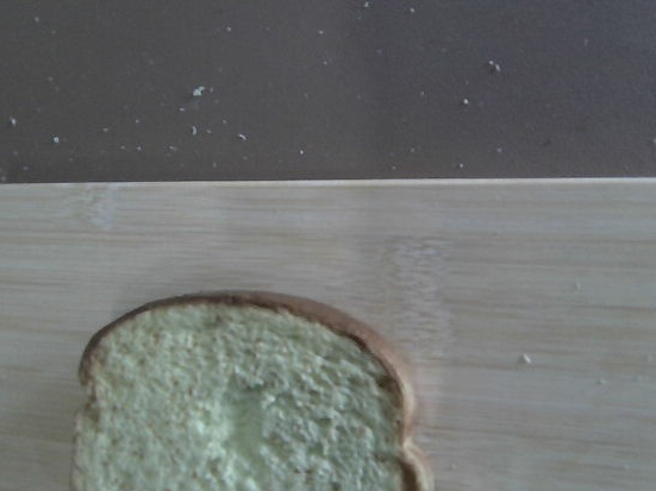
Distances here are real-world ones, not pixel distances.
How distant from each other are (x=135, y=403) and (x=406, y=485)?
0.083 m

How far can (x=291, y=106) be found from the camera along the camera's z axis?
18.9 cm

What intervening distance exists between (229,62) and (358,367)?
0.115 metres

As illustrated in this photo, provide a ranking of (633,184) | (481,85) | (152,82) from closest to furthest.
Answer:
(633,184), (481,85), (152,82)

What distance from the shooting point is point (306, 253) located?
0.173m

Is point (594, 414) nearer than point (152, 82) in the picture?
Yes

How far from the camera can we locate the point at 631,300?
0.487ft

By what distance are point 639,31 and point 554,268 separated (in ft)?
0.248

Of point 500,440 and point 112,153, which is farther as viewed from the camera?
point 112,153

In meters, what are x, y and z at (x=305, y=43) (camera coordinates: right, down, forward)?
(-0.008, -0.069, 0.187)

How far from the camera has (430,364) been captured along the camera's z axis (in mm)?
163

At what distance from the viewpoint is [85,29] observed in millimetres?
210

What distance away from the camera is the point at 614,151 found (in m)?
0.162

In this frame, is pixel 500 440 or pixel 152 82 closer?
pixel 500 440

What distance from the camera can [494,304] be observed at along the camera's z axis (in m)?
0.158

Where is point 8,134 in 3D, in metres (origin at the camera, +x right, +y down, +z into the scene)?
(-0.125, -0.044, 0.221)

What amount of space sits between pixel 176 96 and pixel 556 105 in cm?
12.9

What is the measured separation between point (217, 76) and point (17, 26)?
0.292 ft

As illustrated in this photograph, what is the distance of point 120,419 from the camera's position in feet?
0.548

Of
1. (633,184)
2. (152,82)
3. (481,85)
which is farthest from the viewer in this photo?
(152,82)

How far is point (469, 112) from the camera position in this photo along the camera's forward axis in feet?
0.568

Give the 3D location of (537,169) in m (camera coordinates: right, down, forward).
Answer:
(0.065, -0.024, 0.168)

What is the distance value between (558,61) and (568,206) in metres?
0.047
